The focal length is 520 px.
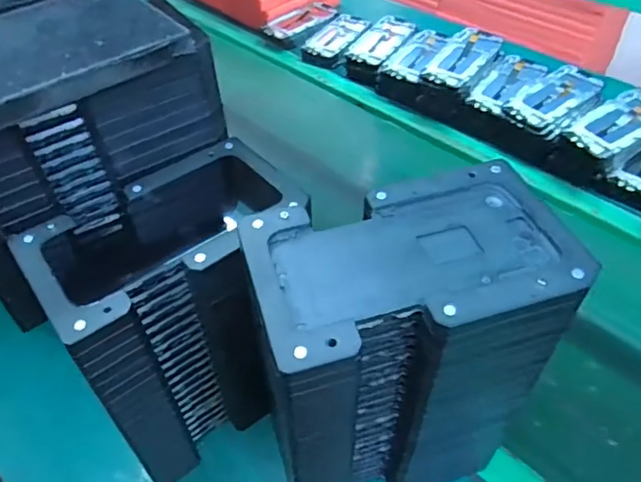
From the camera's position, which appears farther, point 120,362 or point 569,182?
point 569,182

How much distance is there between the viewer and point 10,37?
0.360 m

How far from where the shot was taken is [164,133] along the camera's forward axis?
0.403m

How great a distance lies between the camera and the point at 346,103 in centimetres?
90.6

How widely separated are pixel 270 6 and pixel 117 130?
2.527 feet

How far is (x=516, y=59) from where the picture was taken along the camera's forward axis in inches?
34.12

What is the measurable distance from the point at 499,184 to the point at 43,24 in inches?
13.34

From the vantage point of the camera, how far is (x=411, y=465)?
414mm

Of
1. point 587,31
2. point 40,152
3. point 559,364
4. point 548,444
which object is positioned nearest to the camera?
point 40,152

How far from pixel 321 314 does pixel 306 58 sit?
821mm

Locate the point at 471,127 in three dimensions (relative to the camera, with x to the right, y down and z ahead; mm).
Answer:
(242, -182, 840)

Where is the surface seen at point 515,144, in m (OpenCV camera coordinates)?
(0.301, -0.149, 0.809)

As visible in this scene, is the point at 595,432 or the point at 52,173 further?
the point at 595,432

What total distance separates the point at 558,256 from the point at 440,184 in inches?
3.38

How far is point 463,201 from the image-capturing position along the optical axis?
1.115 ft

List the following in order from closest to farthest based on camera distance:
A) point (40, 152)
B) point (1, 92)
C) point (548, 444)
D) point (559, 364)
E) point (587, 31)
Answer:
point (1, 92)
point (40, 152)
point (548, 444)
point (559, 364)
point (587, 31)

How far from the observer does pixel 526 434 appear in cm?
51.0

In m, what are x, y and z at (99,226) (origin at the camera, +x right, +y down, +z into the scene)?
(-0.187, -0.012, 0.438)

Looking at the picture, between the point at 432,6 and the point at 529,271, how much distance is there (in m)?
1.959

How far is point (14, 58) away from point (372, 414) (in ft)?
1.124

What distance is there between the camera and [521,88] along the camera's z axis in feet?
2.687

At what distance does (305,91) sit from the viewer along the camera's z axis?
90.7cm

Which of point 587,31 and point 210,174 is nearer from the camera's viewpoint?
point 210,174
